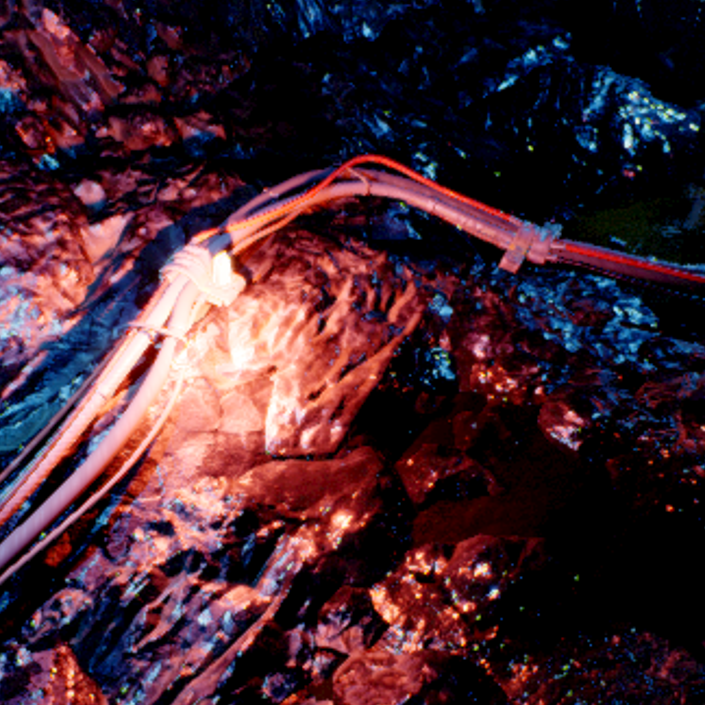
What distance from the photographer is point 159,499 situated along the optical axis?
2.70m

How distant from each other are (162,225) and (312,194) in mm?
816

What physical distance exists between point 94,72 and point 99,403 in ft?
7.45

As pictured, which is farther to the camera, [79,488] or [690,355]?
[690,355]

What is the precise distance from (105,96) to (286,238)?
144cm

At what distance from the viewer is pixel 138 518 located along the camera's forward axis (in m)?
2.62

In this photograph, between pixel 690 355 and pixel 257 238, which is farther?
pixel 257 238

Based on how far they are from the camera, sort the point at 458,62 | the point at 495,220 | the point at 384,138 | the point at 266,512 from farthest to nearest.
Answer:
the point at 458,62 → the point at 384,138 → the point at 495,220 → the point at 266,512

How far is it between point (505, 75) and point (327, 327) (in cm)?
335

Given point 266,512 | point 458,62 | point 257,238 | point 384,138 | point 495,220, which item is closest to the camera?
point 266,512

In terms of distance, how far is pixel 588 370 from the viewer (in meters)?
3.39

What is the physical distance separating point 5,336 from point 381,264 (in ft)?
6.08

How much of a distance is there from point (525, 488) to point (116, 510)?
167 cm

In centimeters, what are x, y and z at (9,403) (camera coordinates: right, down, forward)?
(-150, 23, 292)

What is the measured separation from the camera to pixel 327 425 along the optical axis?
10.2ft

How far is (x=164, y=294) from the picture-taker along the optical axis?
323 cm

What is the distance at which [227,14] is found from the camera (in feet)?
14.8

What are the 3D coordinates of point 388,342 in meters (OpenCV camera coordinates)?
(0.16, -0.03, 3.50)

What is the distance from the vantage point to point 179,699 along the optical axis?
2184 millimetres

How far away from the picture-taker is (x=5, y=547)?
7.44ft

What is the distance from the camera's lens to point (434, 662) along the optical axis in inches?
86.1

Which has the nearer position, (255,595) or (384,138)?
(255,595)

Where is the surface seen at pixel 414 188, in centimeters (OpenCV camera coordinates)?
(34, -92, 417)
